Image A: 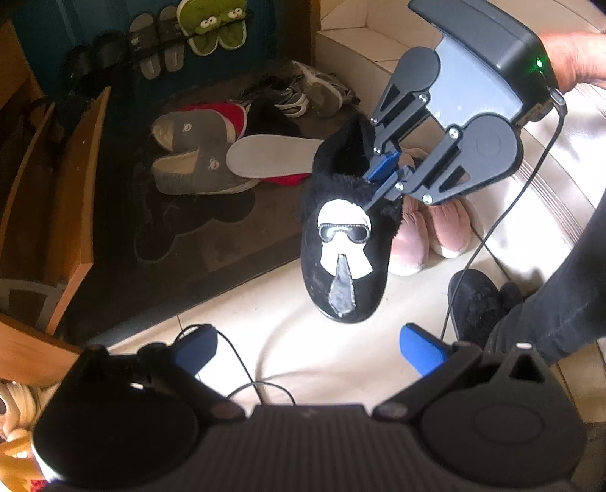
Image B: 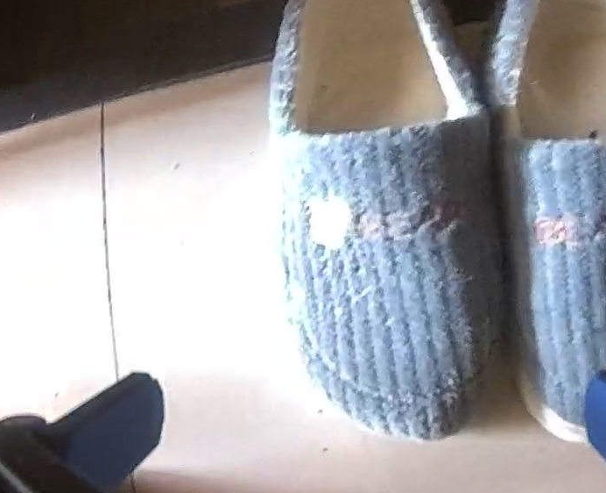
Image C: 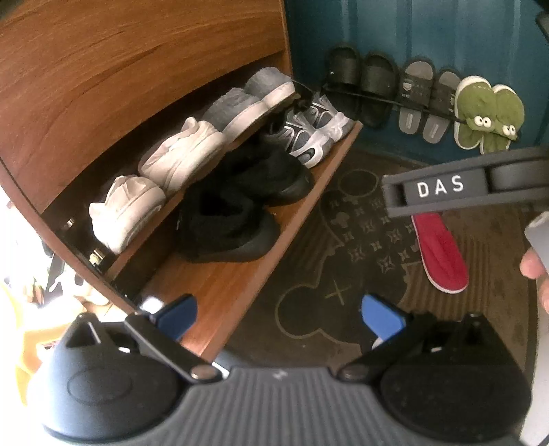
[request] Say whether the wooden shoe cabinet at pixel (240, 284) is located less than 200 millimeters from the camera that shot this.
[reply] No.
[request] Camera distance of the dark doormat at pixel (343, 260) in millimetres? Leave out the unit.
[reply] 570
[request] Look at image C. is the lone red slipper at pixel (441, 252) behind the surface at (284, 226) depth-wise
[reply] Yes.
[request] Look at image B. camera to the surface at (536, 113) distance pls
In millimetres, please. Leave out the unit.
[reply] 320
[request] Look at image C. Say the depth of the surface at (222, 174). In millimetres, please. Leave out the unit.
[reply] 387
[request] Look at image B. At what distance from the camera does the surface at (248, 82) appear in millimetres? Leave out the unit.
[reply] 393
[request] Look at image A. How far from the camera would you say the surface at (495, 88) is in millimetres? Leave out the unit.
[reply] 127
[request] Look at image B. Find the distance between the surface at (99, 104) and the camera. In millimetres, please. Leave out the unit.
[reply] 412
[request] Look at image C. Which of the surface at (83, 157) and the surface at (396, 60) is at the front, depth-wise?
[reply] surface at (83, 157)
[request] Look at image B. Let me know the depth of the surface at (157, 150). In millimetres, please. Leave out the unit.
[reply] 396
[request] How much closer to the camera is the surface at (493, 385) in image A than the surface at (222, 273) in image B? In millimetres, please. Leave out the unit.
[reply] 310
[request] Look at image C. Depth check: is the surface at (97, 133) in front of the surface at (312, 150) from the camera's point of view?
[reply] Yes.
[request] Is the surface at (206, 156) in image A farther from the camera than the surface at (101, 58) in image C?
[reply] Yes.
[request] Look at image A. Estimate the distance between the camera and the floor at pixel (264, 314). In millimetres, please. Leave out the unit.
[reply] 460
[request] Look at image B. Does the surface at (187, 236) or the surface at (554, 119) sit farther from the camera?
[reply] surface at (187, 236)
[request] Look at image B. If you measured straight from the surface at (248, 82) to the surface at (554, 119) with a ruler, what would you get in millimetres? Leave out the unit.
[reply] 183
